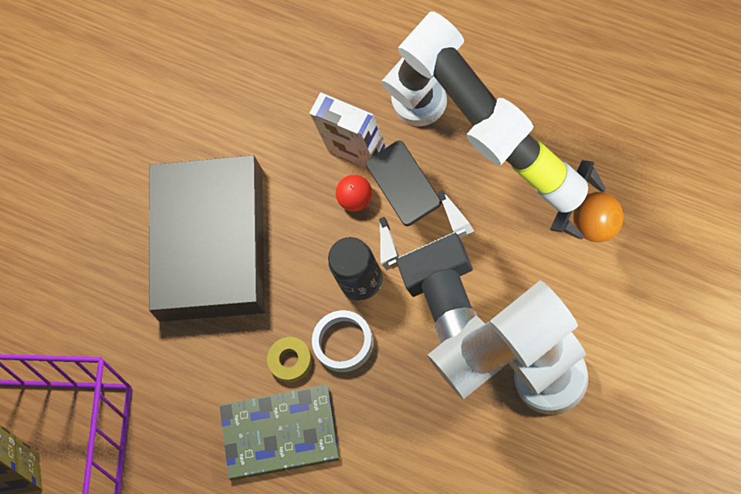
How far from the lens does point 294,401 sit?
133.86 inches

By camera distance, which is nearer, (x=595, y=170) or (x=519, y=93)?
(x=595, y=170)

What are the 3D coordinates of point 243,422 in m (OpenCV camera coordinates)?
(-0.205, 0.284, 3.403)

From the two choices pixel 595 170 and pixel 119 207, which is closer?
pixel 595 170

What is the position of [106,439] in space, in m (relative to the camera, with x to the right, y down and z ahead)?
(-0.420, 0.306, 3.346)

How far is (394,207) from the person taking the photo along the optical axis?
3.373 metres

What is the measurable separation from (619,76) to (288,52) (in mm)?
570

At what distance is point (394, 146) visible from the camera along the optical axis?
3.423m

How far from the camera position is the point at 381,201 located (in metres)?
3.504

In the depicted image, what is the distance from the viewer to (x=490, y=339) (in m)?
3.112

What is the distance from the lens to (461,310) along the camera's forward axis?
3224mm

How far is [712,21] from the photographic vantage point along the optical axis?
11.517ft

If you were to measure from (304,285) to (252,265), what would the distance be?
100mm

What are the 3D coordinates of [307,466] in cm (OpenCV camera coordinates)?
(-10.1, 35.2, 337.8)

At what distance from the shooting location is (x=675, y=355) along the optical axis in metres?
3.338

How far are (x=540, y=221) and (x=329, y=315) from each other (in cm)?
37.9

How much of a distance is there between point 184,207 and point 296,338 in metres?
0.291

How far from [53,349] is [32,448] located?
0.597ft

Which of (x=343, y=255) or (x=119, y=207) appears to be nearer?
(x=343, y=255)

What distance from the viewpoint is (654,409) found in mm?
3316

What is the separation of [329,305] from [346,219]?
151mm
